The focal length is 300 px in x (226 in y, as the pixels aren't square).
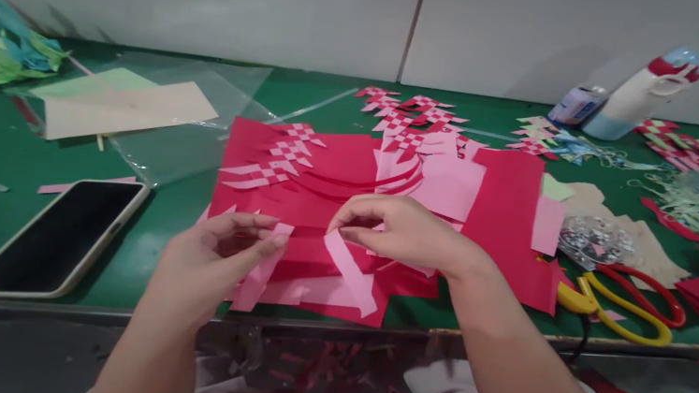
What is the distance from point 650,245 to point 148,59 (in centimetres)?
91.3

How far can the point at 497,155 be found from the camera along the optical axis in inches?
17.88

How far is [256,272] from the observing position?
0.269 metres

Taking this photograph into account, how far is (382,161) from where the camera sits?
0.442m

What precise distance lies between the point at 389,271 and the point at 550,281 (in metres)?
0.169

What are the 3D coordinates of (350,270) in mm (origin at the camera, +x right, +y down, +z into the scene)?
(1, 71, 220)

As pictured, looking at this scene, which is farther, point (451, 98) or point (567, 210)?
point (451, 98)

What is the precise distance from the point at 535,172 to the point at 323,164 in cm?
31.6

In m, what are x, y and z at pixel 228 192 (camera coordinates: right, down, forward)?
(-0.146, -0.007, 0.378)

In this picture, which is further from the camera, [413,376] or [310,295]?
[413,376]

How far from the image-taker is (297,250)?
1.119ft

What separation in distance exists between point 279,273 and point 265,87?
1.459 ft

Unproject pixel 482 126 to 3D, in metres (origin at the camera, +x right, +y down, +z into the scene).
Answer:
(0.243, -0.171, 0.522)

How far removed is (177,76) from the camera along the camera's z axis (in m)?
0.559

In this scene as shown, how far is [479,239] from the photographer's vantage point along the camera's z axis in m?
0.335

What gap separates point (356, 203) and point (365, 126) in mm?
296

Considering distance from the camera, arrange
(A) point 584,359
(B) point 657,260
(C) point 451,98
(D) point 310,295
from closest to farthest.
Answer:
(D) point 310,295, (B) point 657,260, (C) point 451,98, (A) point 584,359

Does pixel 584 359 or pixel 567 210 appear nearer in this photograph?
pixel 567 210

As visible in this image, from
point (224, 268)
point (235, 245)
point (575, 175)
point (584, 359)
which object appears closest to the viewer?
point (224, 268)

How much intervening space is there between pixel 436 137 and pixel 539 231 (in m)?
0.248

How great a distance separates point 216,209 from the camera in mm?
365

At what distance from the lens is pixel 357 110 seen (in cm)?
52.7

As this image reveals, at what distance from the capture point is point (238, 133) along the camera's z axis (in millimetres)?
424
